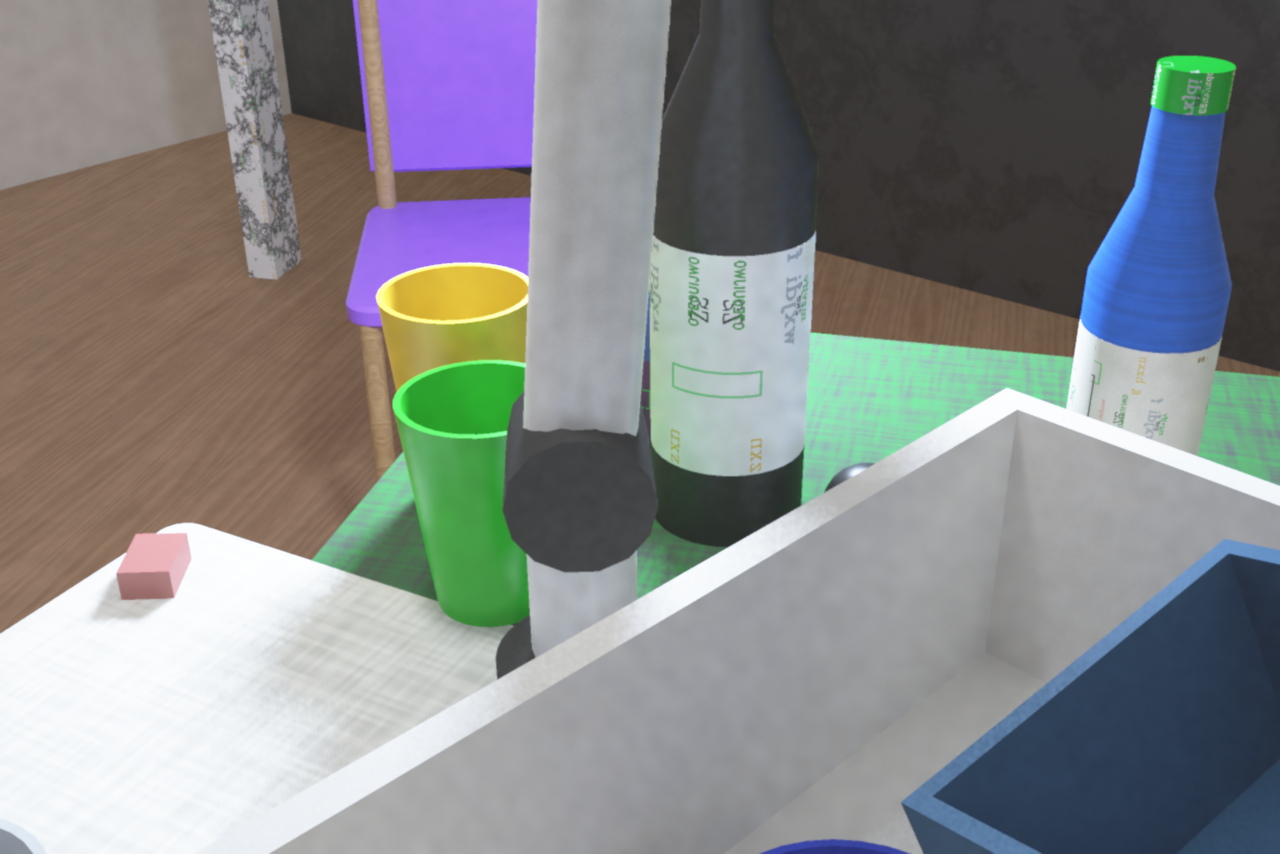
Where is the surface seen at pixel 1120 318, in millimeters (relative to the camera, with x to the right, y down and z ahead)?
(206, -47, 596)

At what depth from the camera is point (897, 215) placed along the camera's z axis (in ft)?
9.944

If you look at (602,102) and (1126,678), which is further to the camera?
(602,102)

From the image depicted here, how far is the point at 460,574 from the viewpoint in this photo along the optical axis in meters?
0.602

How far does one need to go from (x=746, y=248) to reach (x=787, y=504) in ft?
0.459

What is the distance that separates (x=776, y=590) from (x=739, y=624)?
1.9 centimetres

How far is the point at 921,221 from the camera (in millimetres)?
2998

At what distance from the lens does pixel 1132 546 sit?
0.522m

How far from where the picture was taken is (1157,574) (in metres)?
0.518

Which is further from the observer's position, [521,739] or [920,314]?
[920,314]

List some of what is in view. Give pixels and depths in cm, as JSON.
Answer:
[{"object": "cup", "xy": [465, 486], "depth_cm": 57.4}]

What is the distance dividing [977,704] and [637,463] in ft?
0.628

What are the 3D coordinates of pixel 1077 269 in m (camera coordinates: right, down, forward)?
(0.884, -0.318, 2.805)

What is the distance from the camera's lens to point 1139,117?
8.564 ft

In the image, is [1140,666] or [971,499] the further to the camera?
[971,499]

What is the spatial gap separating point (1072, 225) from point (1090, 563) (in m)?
2.386

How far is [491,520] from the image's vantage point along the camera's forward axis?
584mm

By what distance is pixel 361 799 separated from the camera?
0.353 m
